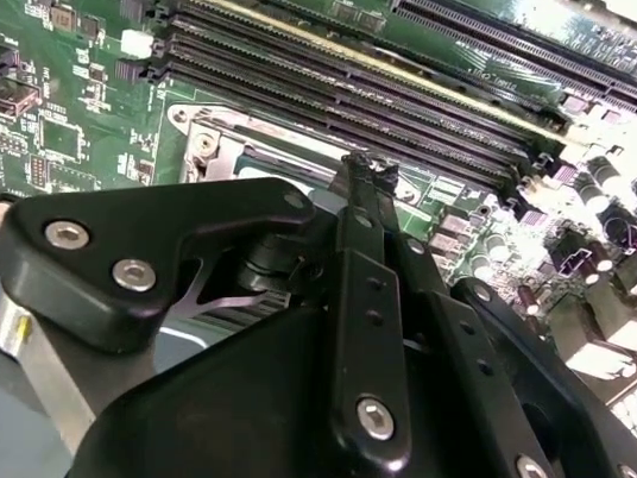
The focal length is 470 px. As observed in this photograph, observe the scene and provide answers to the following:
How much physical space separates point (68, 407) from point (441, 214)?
0.508 ft

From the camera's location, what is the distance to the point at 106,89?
17.4 cm

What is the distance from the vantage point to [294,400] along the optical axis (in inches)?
2.73

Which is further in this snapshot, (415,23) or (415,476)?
(415,23)

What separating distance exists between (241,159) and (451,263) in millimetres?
102

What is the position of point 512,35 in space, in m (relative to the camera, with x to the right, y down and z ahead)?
(0.060, -0.062, 0.140)

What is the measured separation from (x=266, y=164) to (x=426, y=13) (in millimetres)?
79

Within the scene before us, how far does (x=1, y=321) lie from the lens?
7.5 centimetres

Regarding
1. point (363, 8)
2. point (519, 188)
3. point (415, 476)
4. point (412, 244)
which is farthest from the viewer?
point (519, 188)

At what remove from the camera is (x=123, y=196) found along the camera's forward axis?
0.280 ft

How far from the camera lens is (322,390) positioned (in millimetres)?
68

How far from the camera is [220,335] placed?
25.4 cm

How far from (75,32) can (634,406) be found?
0.853 feet

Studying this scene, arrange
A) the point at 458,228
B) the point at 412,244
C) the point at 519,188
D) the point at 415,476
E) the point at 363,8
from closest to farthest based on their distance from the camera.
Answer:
1. the point at 415,476
2. the point at 412,244
3. the point at 363,8
4. the point at 519,188
5. the point at 458,228

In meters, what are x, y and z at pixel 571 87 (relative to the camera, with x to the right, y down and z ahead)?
(0.082, -0.049, 0.148)

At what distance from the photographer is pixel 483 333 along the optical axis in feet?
0.301

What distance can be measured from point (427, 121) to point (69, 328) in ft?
0.446

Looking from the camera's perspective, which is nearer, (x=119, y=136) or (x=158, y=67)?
(x=158, y=67)

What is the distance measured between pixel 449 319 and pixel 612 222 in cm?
12.8

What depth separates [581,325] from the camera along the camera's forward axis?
0.200 metres

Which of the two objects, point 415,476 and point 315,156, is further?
point 315,156

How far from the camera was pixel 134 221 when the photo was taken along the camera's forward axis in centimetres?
8.2

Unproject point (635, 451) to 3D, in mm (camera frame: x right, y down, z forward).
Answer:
(57, 38, 84)
